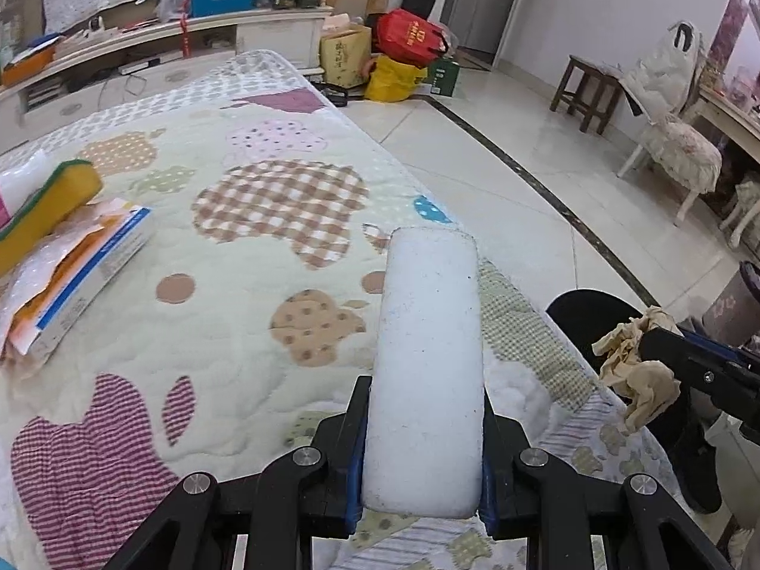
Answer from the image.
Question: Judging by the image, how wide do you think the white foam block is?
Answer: Around 27 mm, I'd say.

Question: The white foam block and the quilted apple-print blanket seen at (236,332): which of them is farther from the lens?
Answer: The quilted apple-print blanket.

